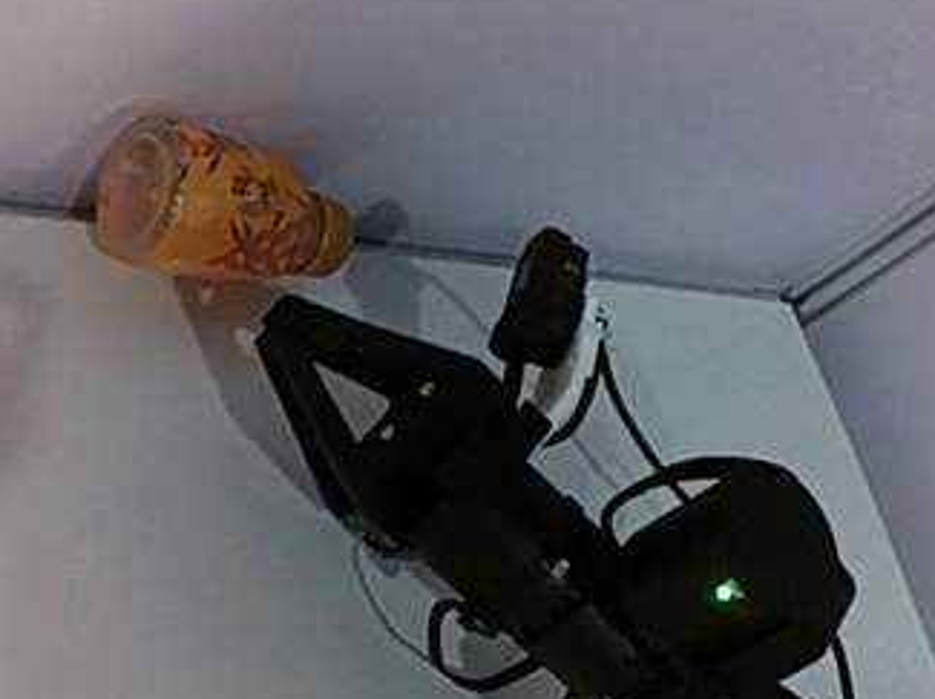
The small orange patterned bottle at (x=217, y=205) is approximately 64 millimeters in width.
The z-distance from the camera to the small orange patterned bottle at (x=217, y=205) is 377 millimeters.
